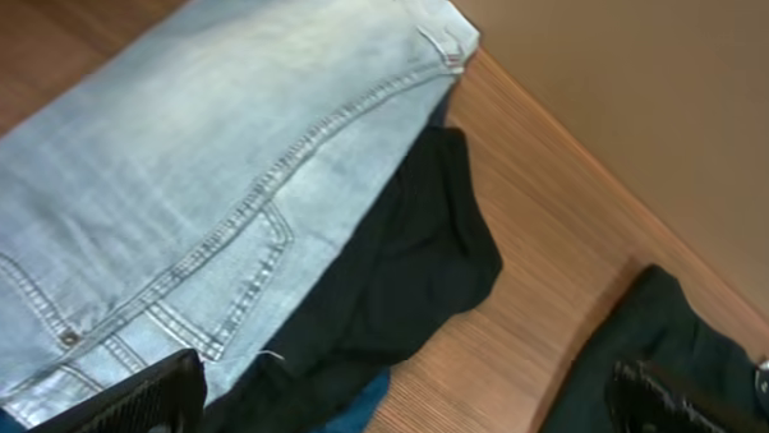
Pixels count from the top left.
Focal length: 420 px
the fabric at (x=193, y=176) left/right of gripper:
left
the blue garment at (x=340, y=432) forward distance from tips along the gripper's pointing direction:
15.8cm
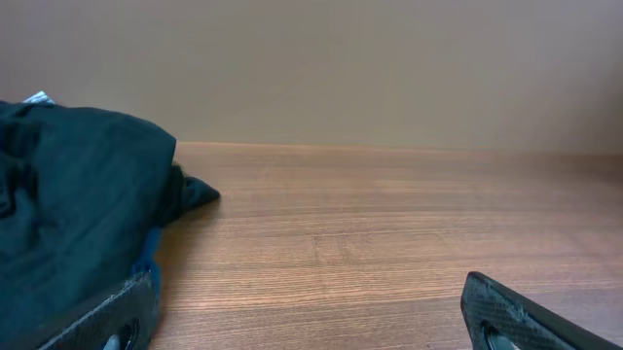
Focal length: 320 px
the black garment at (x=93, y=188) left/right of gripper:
left
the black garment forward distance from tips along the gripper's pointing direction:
17.7cm
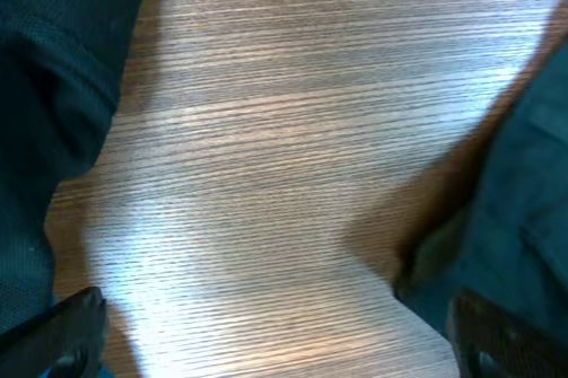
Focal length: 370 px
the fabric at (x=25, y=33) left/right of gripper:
left
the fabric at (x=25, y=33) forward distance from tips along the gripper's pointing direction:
2.7cm
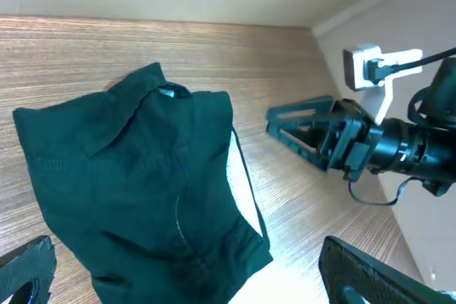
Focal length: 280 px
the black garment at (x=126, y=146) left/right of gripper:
left
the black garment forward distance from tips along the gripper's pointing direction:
25.1cm
